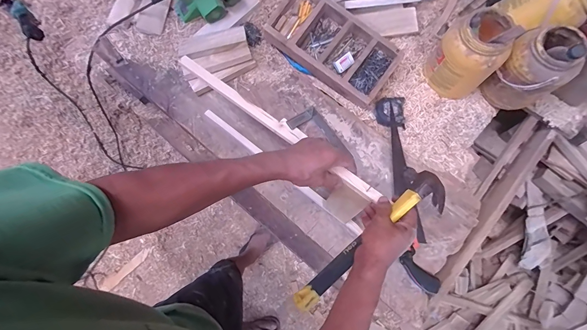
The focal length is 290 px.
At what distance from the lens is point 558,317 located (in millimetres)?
1203

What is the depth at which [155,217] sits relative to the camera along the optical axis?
0.373 meters

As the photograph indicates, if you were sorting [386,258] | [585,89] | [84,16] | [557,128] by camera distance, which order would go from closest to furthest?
[386,258] → [585,89] → [557,128] → [84,16]

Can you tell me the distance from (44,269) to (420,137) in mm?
854

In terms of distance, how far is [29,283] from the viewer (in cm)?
23.8

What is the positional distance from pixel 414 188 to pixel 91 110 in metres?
1.187

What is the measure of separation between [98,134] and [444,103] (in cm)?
131.1

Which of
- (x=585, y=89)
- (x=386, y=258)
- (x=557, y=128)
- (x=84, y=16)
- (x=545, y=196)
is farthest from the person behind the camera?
(x=545, y=196)

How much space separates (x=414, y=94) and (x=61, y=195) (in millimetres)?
860

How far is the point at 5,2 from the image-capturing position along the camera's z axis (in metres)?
0.955

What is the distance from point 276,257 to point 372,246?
1.053 meters

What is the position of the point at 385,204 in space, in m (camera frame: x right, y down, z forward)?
(0.163, 0.070, 0.504)

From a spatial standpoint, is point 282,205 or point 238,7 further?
point 238,7

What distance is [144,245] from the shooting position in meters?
1.373

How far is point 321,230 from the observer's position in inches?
29.25

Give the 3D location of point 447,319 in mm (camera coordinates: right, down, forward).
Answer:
(639, 643, 1187)

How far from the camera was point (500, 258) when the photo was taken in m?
1.307

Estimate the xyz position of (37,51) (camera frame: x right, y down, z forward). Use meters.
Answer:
(-0.860, -0.383, 0.962)

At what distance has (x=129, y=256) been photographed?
53.76 inches

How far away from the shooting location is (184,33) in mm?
908

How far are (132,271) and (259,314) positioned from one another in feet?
2.088

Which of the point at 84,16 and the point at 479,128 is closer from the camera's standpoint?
the point at 479,128

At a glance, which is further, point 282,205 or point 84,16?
point 84,16
